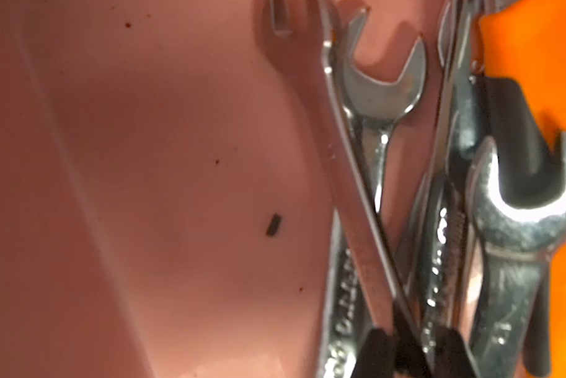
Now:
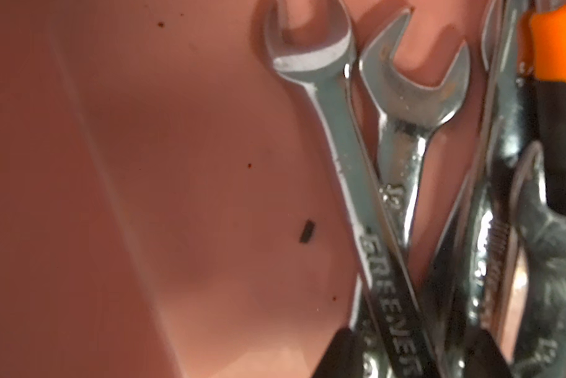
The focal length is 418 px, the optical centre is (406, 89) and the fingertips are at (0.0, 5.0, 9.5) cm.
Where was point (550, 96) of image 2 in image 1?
[498, 92]
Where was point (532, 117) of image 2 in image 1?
[484, 112]
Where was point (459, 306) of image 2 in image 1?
[419, 294]
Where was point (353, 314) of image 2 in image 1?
[327, 305]
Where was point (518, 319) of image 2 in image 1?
[475, 305]
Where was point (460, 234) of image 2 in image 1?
[421, 225]
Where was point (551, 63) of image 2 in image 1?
[498, 61]
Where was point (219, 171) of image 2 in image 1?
[189, 170]
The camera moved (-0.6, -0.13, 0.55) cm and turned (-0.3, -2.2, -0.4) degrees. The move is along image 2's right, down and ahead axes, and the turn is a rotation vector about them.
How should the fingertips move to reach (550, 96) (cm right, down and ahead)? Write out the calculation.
Match in image 1: (498, 92)
Lens distortion: small
Corrected for the turn = (498, 92) rotated by (0.3, 2.2, 0.4) degrees = (515, 91)
Parallax in x = 515 − 550 = -35 px
Pixels from centre = 515 − 406 = 109 px
Depth = (focal length × move right − pixels from centre × move ahead) / parallax = (418 × (-0.6) − 109 × 0.55) / (-35) = (-250.8 − 59.95) / (-35) = -310.75 / (-35) = 8.9 cm
Right of the camera = (x − centre x) × depth / focal length = (550 − 406) × 8.9 / 418 = 3.1 cm
Down from the camera = (y − centre y) × depth / focal length = (96 − 89) × 8.9 / 418 = 0.1 cm
From the fingertips = (right, down, depth) − fingertips = (3.1, 0.1, 8.9) − (0.0, 5.0, 9.5) = (3.1, -4.9, -0.6) cm
Would the fingertips close on that exact spot? no
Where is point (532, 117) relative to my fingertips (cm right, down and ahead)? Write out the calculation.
Match in image 1: (484, 112)
Lens distortion: small
Corrected for the turn = (484, 112) rotated by (0.3, 2.2, 0.4) degrees = (501, 111)
Parallax in x = 501 − 532 = -31 px
Pixels from centre = 501 − 406 = 95 px
Depth = (focal length × move right − pixels from centre × move ahead) / parallax = (418 × (-0.6) − 95 × 0.55) / (-31) = (-250.8 − 52.25) / (-31) = -303.05 / (-31) = 9.8 cm
Right of the camera = (x − centre x) × depth / focal length = (532 − 406) × 9.8 / 418 = 3.0 cm
Down from the camera = (y − centre y) × depth / focal length = (117 − 89) × 9.8 / 418 = 0.7 cm
From the fingertips = (right, down, depth) − fingertips = (3.0, 0.7, 9.8) − (0.0, 5.0, 9.5) = (3.0, -4.3, 0.3) cm
Would the fingertips close on that exact spot? no
